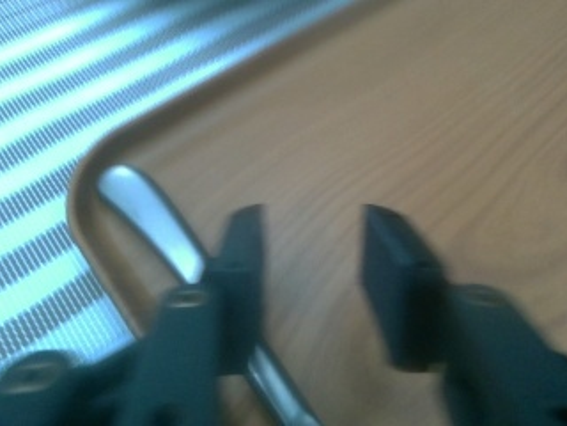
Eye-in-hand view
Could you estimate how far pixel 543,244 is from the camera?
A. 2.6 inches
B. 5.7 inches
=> B. 5.7 inches
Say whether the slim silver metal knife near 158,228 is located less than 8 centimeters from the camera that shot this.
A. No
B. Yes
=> A. No
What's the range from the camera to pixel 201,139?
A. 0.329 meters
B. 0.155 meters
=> B. 0.155 meters
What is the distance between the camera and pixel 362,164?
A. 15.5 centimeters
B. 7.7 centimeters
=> A. 15.5 centimeters
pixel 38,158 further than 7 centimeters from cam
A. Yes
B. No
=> A. Yes
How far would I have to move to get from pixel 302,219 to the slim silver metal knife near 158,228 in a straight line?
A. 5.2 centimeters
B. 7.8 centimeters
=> A. 5.2 centimeters
